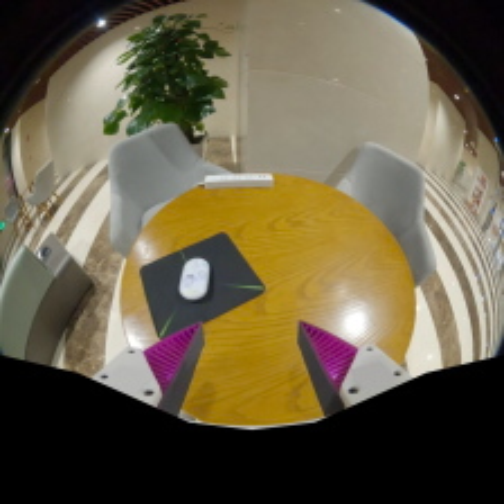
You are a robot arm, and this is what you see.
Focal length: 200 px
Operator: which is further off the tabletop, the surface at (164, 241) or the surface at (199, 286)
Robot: The surface at (199, 286)
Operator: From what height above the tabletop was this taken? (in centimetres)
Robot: 37.4 cm
